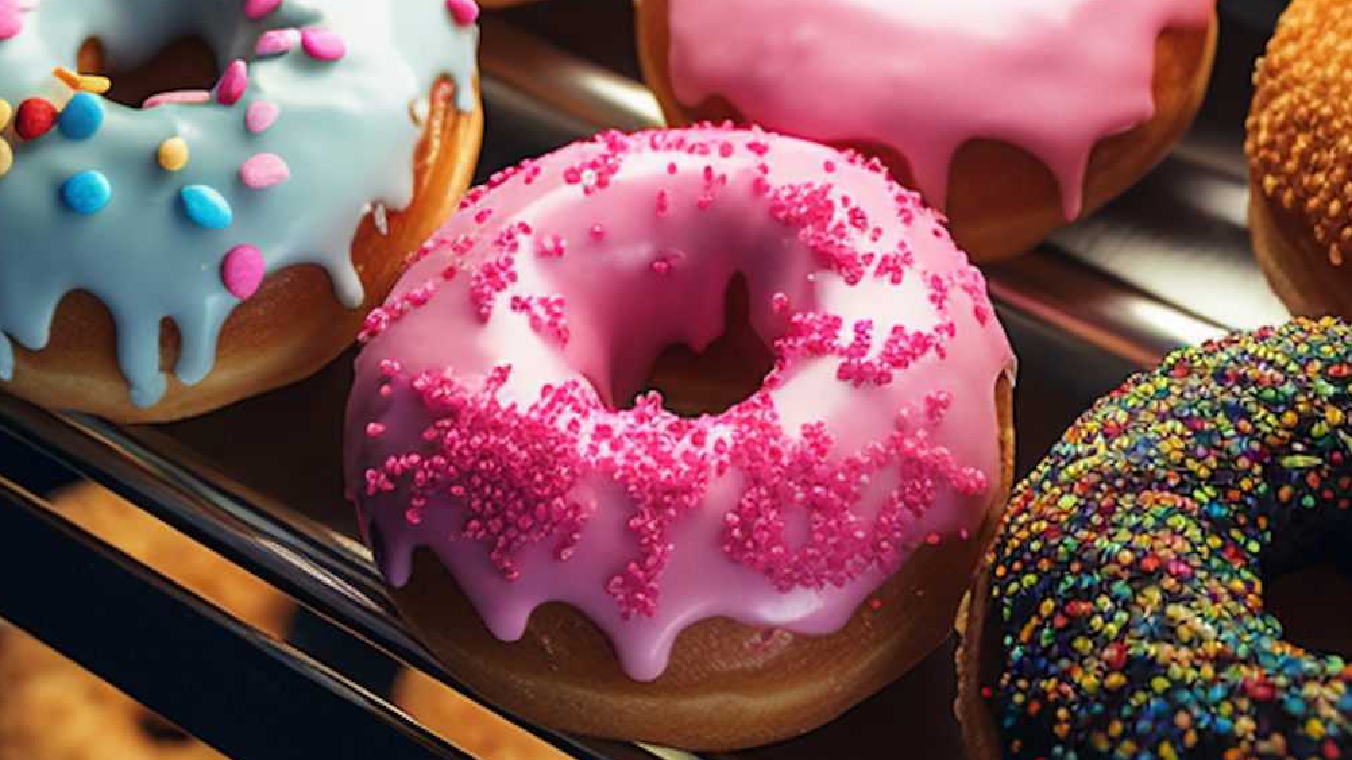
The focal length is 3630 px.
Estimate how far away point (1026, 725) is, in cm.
47.1
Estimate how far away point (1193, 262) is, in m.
0.593
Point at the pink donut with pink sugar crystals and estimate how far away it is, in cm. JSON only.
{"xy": [698, 489], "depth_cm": 49.9}
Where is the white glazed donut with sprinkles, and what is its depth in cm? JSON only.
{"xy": [151, 166], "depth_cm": 55.3}
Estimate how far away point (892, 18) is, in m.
0.569
